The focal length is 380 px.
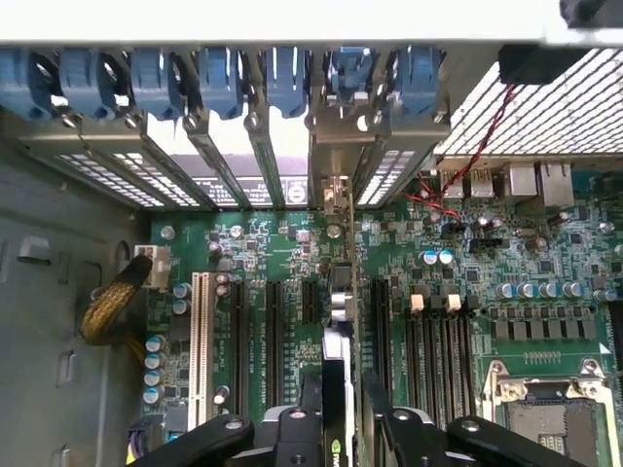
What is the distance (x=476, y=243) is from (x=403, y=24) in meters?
0.17

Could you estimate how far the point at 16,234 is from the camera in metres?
0.13

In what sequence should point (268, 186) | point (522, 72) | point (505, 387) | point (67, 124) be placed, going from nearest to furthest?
point (522, 72)
point (67, 124)
point (268, 186)
point (505, 387)

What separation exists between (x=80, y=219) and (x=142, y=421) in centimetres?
11.7

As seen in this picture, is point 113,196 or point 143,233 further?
point 143,233

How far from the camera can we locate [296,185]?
19.1cm

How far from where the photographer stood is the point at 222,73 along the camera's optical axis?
0.365ft

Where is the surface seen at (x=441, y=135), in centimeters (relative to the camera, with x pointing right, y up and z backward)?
(4.4, 3.4, -12.8)

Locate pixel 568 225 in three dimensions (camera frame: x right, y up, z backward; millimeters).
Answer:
(160, 8, -236)

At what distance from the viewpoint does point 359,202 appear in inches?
8.56

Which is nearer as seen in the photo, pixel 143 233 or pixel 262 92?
pixel 262 92

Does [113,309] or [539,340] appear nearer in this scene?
[113,309]

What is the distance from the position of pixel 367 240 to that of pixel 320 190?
0.06 metres

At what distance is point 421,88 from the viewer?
4.53 inches

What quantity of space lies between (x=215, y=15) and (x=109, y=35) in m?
0.02

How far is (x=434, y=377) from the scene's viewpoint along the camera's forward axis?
21.8 centimetres

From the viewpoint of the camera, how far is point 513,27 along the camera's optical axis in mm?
87

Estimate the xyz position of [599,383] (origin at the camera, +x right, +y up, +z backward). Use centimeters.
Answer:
(16.6, -8.4, -21.8)

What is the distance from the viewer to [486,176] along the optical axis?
222mm

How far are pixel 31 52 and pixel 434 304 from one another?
0.20 meters

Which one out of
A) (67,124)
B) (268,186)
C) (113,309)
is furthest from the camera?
(268,186)

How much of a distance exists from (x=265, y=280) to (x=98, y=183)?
10.2cm

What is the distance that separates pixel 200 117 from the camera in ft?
0.41
